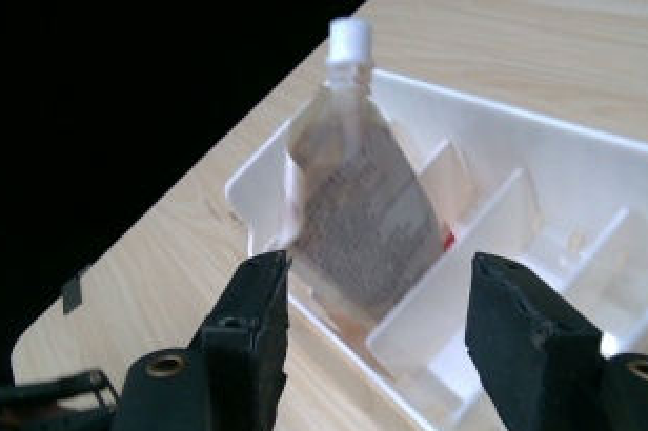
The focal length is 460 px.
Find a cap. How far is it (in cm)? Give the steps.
Location: (348, 28)
Edge pixels: (329, 39), (371, 39)
Apparent span = 371 - 329 = 42 px
Actual span: about 1.7 cm
Distance = focal length * actual span / apparent span = 460 * 1.7 / 42 = 18.6 cm
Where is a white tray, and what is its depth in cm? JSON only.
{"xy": [583, 202], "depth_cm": 23.1}
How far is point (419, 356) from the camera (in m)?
0.26
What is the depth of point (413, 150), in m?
0.32
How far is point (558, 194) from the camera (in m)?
0.24
